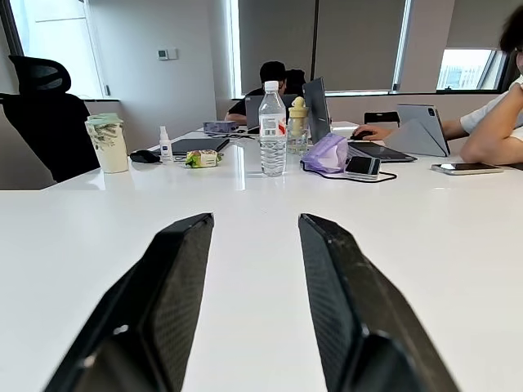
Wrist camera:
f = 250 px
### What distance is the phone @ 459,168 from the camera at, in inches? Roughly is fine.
24 in

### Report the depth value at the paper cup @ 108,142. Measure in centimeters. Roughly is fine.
62 cm

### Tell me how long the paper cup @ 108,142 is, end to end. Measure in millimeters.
155 mm

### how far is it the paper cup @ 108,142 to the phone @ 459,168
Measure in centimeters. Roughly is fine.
87 cm

